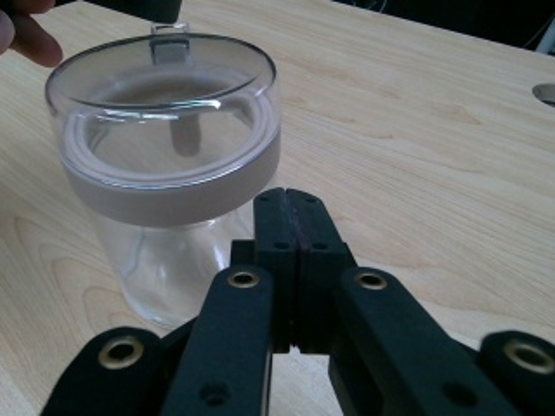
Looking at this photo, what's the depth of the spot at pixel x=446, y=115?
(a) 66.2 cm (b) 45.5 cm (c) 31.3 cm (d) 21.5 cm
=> (c) 31.3 cm
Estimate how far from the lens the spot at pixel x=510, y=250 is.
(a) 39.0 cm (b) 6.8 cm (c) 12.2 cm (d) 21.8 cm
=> (d) 21.8 cm
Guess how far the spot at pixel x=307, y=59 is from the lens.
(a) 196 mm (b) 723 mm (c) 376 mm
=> (c) 376 mm
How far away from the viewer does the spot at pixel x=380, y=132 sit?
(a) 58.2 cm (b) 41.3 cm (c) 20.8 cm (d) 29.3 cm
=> (d) 29.3 cm
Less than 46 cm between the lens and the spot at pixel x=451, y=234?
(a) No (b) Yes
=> (b) Yes
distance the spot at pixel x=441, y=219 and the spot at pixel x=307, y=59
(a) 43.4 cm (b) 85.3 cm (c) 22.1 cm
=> (c) 22.1 cm
